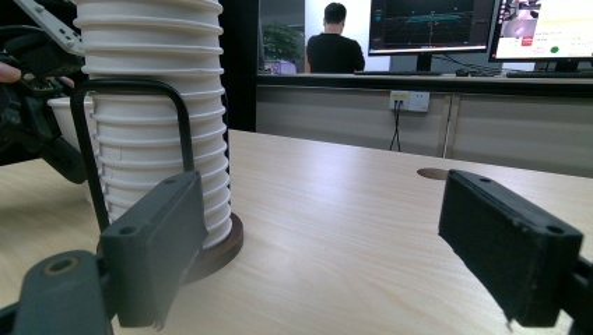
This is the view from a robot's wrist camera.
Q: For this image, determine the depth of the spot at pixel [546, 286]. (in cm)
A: 6 cm
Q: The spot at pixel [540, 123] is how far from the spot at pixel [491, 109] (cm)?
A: 17 cm
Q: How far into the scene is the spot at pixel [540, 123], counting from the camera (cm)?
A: 114 cm
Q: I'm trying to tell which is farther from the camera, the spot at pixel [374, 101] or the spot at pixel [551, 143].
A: the spot at pixel [374, 101]
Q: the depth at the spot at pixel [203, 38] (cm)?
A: 18 cm
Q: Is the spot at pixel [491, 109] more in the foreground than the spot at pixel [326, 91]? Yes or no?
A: yes
